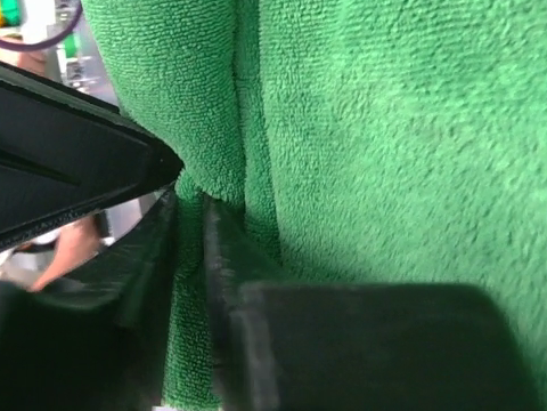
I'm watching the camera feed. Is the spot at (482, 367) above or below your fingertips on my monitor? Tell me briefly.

The spot at (482, 367) appears below the fingertips in the shot.

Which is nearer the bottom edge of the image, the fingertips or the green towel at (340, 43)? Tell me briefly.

The fingertips are closer to the bottom edge than the green towel at (340, 43).

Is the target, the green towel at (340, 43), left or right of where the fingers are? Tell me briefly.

Looks like right.

